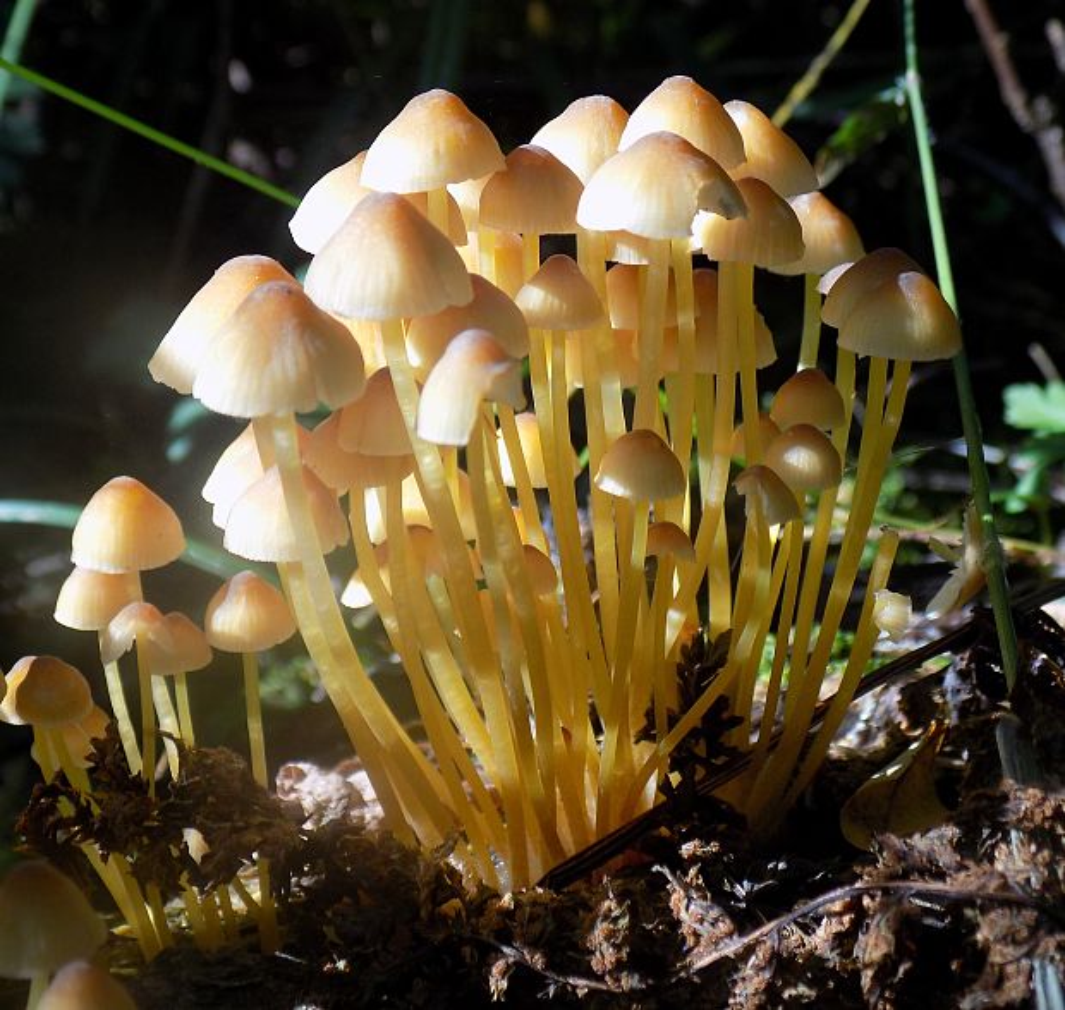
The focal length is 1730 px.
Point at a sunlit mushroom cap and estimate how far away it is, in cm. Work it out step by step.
Position in the image: (279, 358)
Opposite edges: (200, 368), (358, 346)
Apparent size = sqrt((358 - 200)^2 + (368 - 346)^2) = 160 px
Actual size ≈ 1.8 cm
Distance from the camera = focal length * actual size / apparent size = 1730 * 1.8 / 160 = 19.5 cm
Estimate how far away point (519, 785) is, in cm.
23.3
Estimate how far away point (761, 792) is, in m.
0.239
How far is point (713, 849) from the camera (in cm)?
22.2
